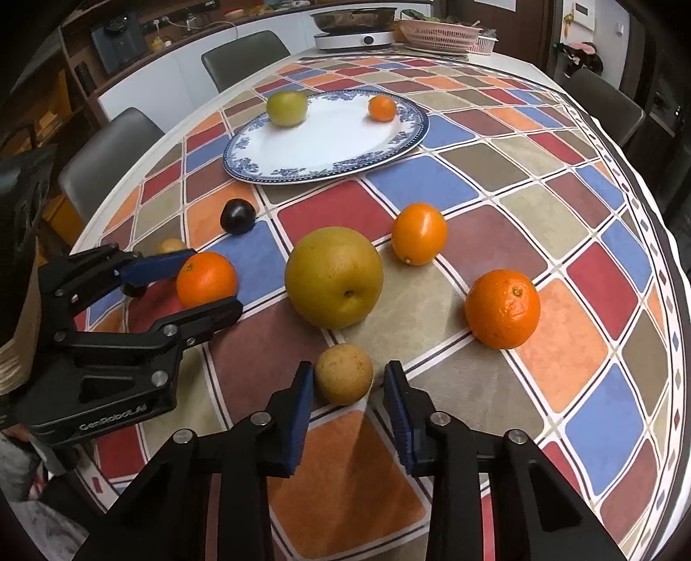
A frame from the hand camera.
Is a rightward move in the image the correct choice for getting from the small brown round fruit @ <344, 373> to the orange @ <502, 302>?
yes
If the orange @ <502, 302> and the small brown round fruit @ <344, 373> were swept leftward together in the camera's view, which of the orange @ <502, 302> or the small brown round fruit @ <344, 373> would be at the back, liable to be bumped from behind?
the orange
